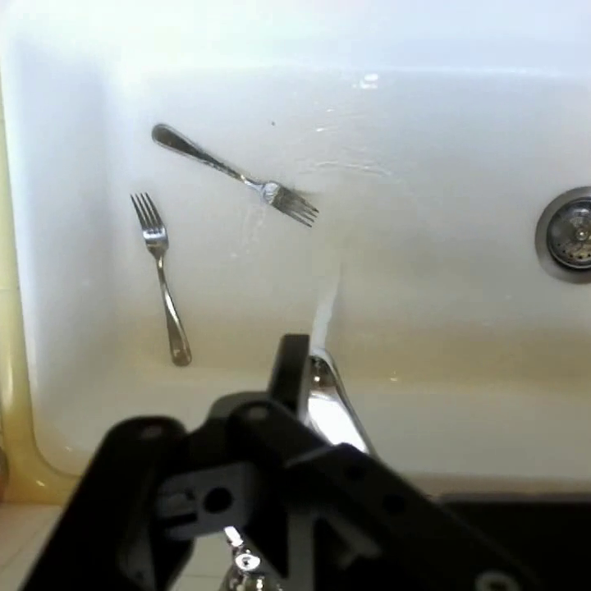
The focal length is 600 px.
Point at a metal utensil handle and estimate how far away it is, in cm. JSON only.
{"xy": [168, 138], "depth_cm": 67.9}
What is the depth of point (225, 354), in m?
0.74
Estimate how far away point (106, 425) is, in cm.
65.8
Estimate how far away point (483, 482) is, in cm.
61.1
